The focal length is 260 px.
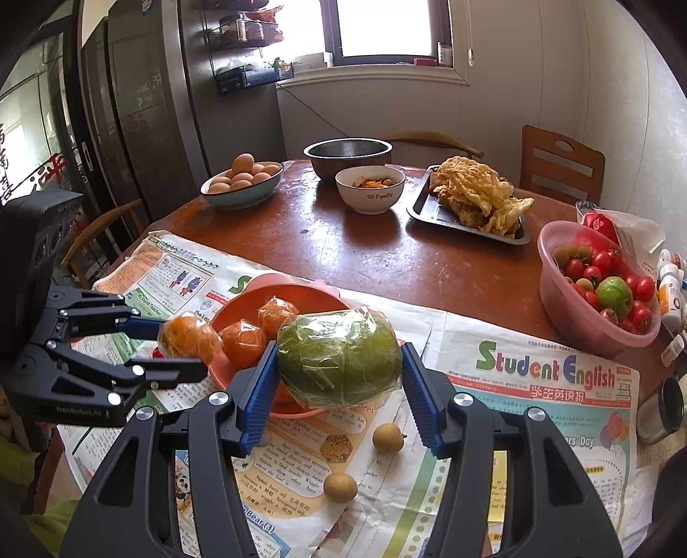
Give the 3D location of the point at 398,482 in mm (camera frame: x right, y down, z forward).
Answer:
(42, 145, 148)

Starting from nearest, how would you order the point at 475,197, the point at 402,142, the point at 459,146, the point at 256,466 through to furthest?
1. the point at 256,466
2. the point at 475,197
3. the point at 459,146
4. the point at 402,142

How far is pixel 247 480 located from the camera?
0.500 ft

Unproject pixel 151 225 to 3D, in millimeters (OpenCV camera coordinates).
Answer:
(-438, -134, 487)

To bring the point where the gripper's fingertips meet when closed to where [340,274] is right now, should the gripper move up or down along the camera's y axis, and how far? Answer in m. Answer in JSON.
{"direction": "up", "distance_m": 0.047}

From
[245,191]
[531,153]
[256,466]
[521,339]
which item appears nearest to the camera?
[256,466]

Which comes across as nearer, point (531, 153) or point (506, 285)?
point (506, 285)

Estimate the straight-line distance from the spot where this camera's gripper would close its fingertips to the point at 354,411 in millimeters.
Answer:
94

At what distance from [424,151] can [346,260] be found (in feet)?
3.287

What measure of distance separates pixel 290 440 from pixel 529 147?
3.702 ft

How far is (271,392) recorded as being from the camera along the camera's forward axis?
97 millimetres

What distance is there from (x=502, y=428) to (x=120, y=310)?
0.766 feet

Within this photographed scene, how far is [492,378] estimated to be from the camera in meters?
0.197

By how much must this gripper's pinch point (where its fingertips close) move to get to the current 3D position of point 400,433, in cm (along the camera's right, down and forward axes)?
(4.2, 7.1, 3.5)

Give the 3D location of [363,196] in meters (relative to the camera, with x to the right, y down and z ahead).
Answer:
(0.035, -0.129, 0.377)

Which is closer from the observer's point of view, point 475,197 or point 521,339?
point 521,339

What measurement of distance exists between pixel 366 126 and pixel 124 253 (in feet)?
3.627

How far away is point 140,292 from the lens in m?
0.324

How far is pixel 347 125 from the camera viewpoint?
43.27 inches

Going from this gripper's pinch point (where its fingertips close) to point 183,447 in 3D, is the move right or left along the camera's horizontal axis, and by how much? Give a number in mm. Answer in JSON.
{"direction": "left", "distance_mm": 52}

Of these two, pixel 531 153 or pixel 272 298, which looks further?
pixel 531 153

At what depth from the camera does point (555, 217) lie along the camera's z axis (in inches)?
15.86

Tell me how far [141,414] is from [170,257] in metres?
0.396

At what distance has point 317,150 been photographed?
55.0cm

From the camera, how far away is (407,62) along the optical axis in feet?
2.781

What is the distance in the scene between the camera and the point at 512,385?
187 mm

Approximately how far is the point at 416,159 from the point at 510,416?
124.5 centimetres
